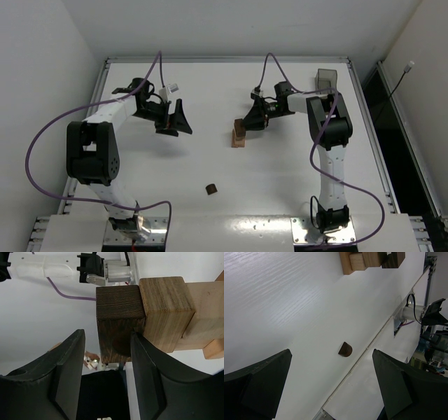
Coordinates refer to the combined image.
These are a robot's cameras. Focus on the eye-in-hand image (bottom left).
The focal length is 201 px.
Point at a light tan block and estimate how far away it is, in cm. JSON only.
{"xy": [213, 310], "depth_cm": 12.0}
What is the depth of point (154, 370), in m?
0.078
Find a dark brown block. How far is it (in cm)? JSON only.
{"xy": [119, 319], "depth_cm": 11.9}
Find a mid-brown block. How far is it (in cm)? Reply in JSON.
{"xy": [166, 312], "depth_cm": 11.7}
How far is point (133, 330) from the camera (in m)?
0.128
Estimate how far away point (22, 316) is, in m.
1.498
